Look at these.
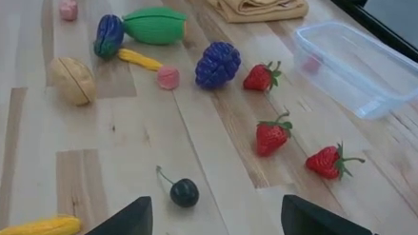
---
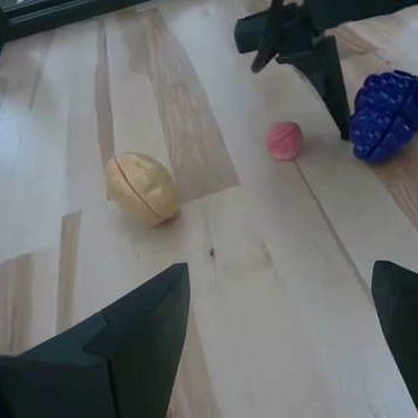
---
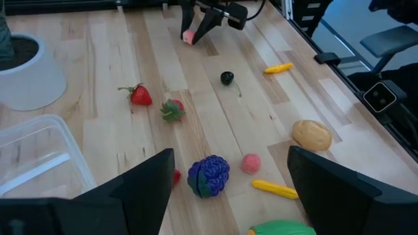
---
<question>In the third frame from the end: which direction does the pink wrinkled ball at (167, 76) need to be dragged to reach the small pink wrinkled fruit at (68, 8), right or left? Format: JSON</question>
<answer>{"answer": "left"}</answer>
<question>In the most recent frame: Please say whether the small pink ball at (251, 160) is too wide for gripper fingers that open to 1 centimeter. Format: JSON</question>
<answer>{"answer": true}</answer>
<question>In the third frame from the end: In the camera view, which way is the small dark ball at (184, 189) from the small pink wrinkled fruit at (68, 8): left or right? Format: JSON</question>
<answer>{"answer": "right"}</answer>
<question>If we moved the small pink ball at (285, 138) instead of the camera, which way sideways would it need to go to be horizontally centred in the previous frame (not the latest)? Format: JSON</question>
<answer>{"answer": "left"}</answer>
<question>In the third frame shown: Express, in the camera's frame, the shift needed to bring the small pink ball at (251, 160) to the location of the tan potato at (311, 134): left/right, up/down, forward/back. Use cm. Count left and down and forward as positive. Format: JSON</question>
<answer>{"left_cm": -9.3, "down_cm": -3.5, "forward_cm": 2.2}</answer>
